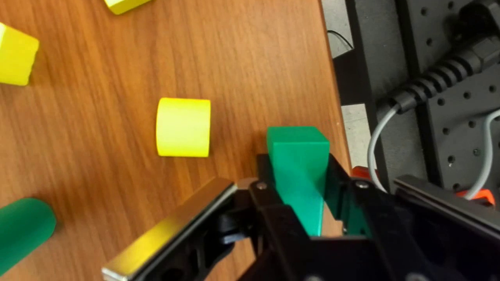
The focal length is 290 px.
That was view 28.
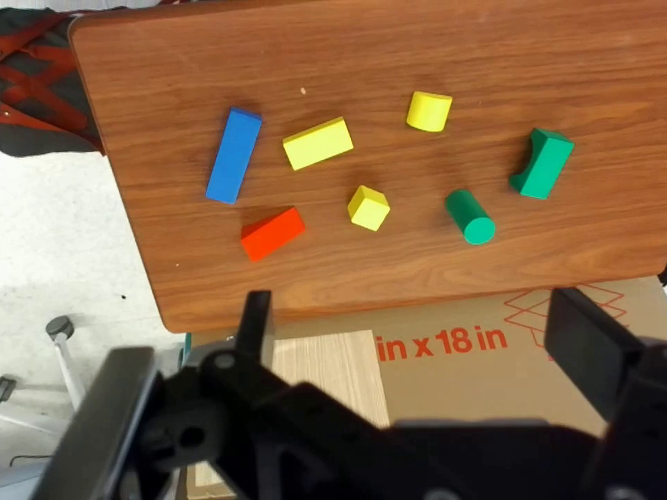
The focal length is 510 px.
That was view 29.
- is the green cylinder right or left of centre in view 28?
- left
